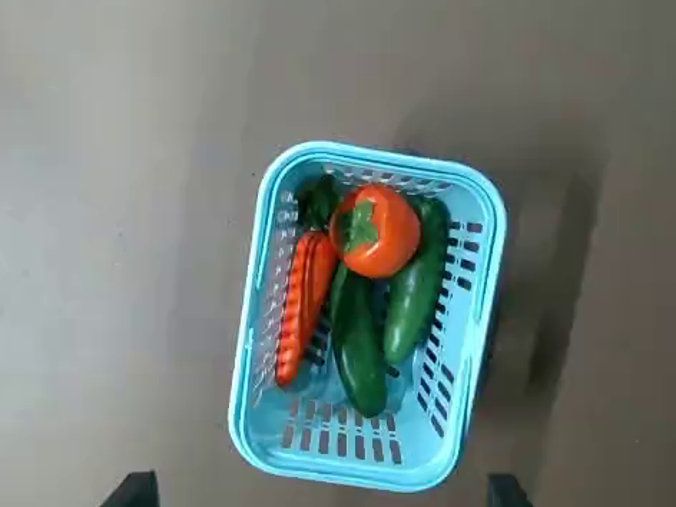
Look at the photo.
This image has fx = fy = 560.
tell me up or down in the wrist image to point at the carrot at (315, 254)
Up
Side of the carrot at (315, 254) with respect to the end effector: left or right?
Left
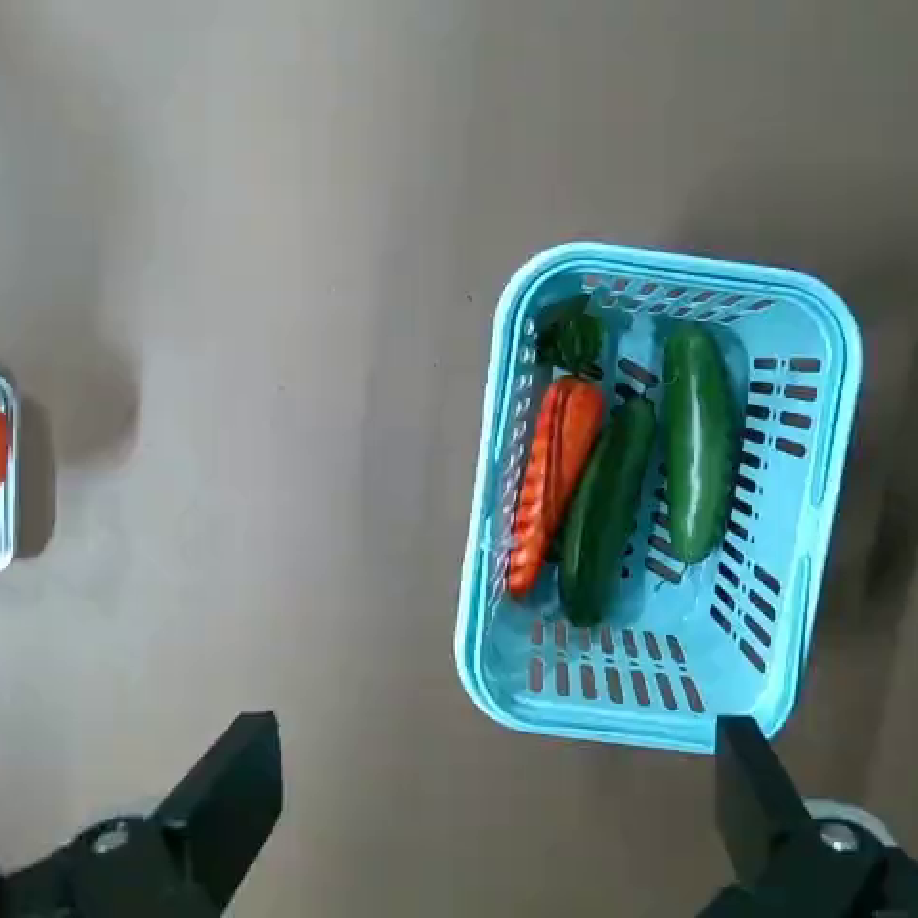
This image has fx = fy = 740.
tell me up or down in the wrist image to point at the carrot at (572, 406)
Up
Side of the carrot with respect to the end effector: left or right?
Right
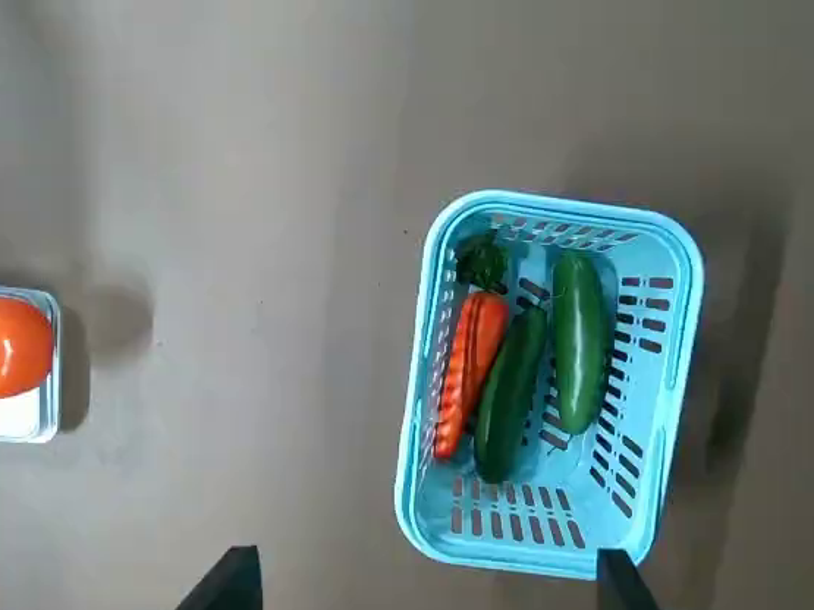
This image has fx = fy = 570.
tell me up or down in the wrist image to point at the carrot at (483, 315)
Up
Side of the carrot with respect to the end effector: left or right?
Right
